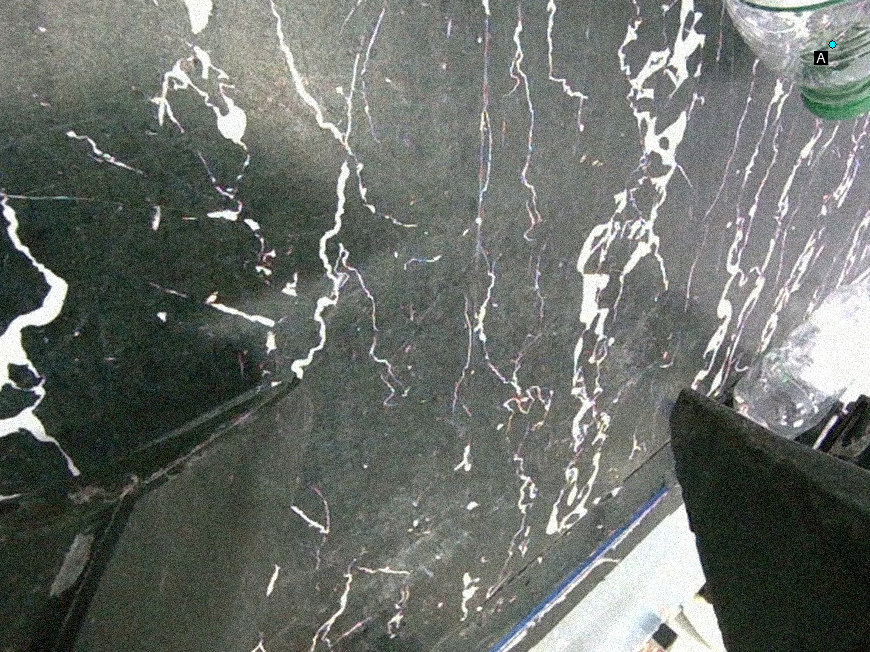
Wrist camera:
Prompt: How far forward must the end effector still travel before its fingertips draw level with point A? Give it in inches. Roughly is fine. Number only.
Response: 4

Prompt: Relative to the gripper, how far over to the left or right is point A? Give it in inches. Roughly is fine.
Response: right: 4

